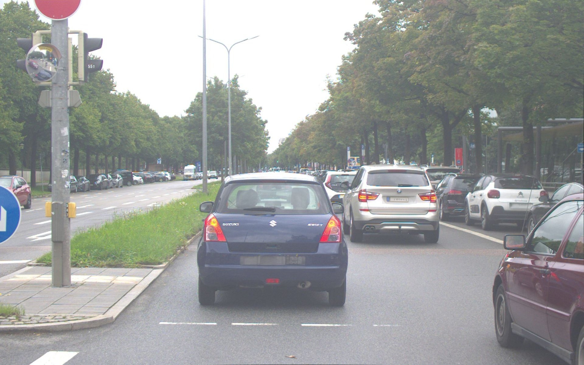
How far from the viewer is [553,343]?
7.57 metres

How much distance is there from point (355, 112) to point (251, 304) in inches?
2454

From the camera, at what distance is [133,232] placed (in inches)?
719

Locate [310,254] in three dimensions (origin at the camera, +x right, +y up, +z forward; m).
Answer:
(0.21, -0.78, 10.88)

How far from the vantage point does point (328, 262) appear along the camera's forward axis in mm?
10855

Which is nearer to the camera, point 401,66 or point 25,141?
point 401,66

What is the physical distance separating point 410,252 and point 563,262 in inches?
477

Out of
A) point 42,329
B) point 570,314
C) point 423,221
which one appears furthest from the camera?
point 423,221

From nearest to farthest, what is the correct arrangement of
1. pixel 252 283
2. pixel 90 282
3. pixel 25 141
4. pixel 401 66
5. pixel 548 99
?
pixel 252 283
pixel 90 282
pixel 548 99
pixel 401 66
pixel 25 141

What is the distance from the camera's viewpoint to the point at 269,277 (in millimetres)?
10858

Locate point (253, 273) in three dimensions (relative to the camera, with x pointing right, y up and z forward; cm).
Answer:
(-37, -96, 1067)

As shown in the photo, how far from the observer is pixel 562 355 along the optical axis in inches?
292

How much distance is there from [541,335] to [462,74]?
27.7m

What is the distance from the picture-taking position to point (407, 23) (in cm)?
4659

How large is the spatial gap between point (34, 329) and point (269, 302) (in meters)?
2.49

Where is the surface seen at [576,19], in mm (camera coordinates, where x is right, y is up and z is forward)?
(8397, 4629, 30521)

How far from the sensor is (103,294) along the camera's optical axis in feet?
41.0

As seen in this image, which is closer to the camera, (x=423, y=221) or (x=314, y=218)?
(x=314, y=218)

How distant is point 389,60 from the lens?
5031 centimetres

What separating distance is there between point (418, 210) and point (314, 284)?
10320 mm

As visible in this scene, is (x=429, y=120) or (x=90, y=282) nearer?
(x=90, y=282)

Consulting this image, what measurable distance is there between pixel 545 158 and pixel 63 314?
84.9 ft

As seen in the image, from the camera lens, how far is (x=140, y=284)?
44.2ft
